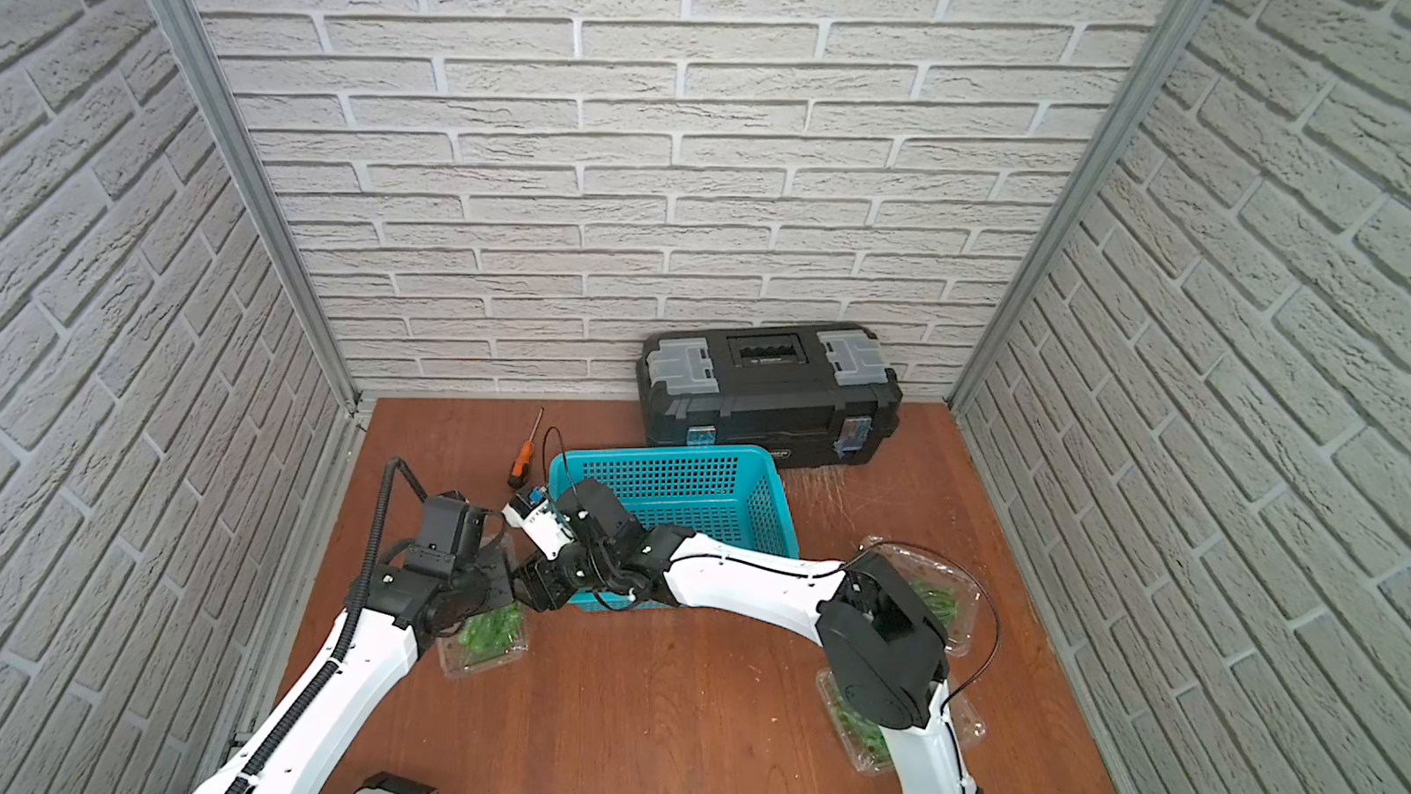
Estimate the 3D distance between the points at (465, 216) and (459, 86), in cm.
18.8
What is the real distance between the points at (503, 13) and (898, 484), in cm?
92.4
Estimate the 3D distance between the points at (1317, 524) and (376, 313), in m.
1.261
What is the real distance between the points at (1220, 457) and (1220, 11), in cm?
50.9
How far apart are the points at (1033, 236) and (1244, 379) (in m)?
0.414
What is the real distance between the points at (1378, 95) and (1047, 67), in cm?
33.9
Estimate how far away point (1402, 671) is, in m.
0.552
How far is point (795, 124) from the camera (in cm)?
87.9
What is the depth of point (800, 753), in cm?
83.3
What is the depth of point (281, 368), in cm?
104.2
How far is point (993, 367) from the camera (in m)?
1.166
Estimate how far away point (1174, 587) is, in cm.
77.8
